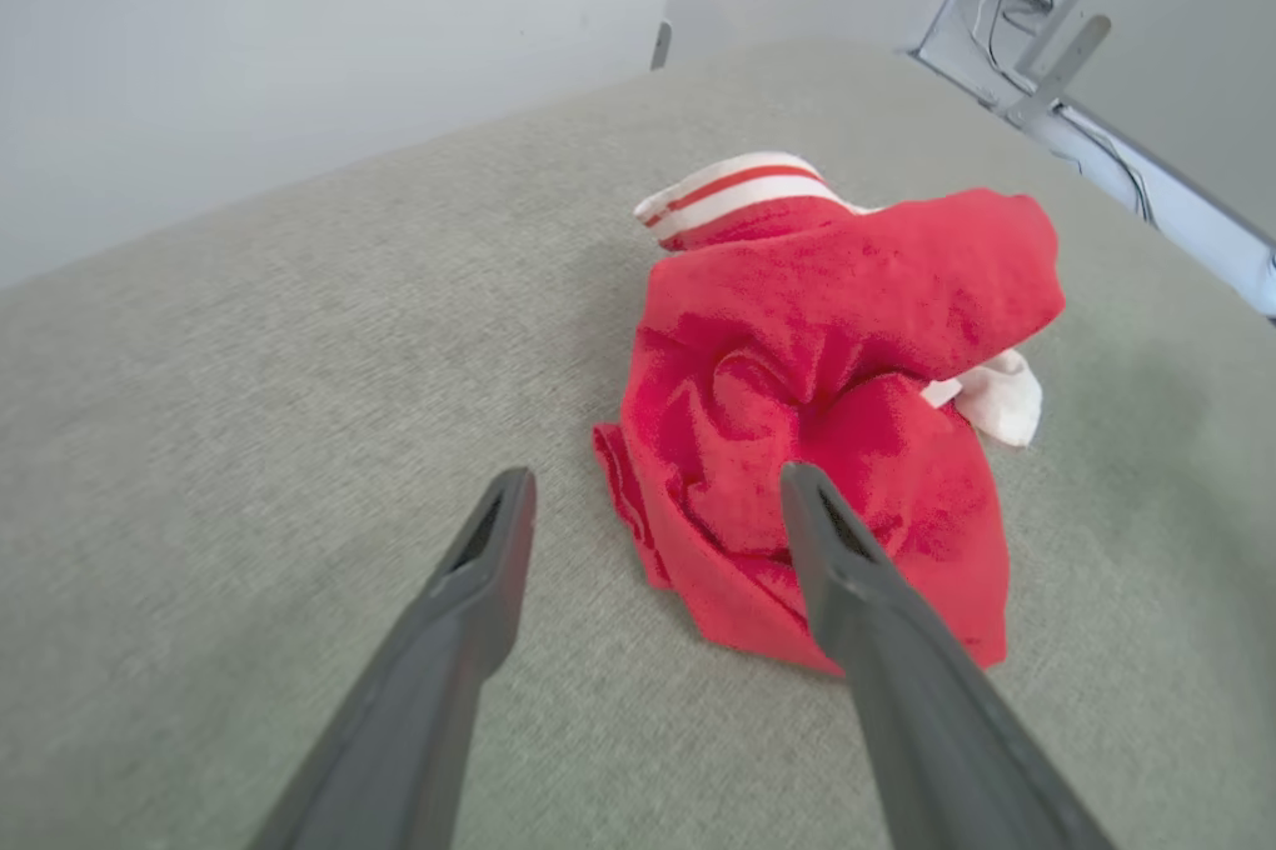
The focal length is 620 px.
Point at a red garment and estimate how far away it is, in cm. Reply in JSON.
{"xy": [823, 305], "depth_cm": 17.6}
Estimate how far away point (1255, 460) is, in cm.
33.1
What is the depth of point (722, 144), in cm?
35.1
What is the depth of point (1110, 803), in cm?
19.8
